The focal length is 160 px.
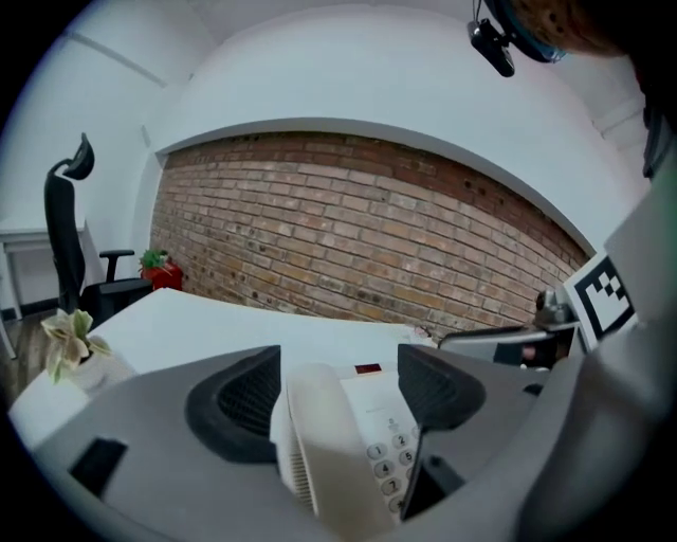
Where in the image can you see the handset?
[327, 446]

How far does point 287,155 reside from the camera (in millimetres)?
642

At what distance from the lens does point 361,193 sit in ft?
1.981

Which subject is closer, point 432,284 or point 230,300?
point 432,284

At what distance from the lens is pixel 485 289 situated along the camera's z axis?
0.545m

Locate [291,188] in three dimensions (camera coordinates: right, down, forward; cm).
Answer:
(-21.4, -36.4, 65.3)

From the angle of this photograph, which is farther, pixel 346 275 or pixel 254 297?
pixel 254 297

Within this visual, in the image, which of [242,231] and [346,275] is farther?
[242,231]

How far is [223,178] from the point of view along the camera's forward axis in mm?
719

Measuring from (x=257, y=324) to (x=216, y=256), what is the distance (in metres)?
0.693

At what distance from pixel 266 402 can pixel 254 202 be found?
83.1 centimetres

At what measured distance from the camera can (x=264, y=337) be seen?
0.987 ft

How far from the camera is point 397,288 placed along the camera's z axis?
2.012ft

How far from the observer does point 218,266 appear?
766 millimetres

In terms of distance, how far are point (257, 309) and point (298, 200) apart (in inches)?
19.34

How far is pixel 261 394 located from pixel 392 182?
27.86 inches

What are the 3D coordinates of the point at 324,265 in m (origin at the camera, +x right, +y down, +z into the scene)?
(-0.063, -0.021, 0.656)

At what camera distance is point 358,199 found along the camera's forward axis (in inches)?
23.95
